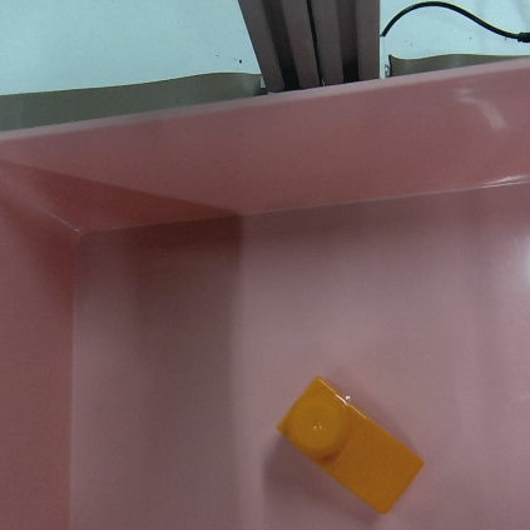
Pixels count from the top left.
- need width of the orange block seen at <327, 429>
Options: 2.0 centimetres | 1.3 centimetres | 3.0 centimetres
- 3.0 centimetres
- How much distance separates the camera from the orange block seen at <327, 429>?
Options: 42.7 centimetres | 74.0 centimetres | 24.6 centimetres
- 24.6 centimetres
